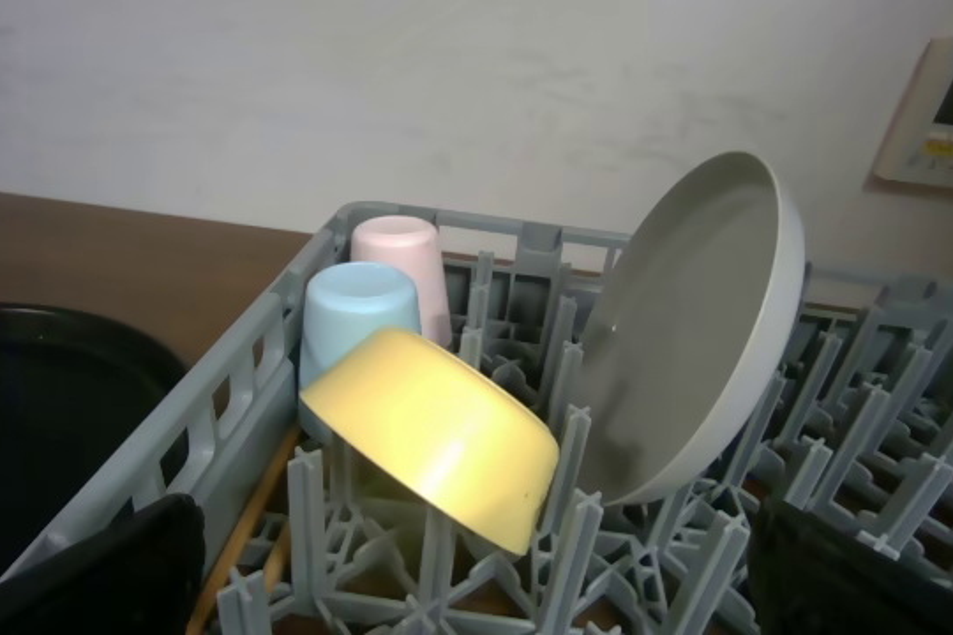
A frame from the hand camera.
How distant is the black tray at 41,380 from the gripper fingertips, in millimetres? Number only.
391
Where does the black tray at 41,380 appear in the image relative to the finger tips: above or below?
above
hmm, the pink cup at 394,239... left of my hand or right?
left
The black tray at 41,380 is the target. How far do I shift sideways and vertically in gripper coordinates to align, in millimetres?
left: 281, then down: 120
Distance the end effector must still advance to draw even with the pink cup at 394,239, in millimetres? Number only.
277
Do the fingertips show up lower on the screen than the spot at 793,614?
no
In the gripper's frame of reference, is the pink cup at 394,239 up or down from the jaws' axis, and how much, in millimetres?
down: 35
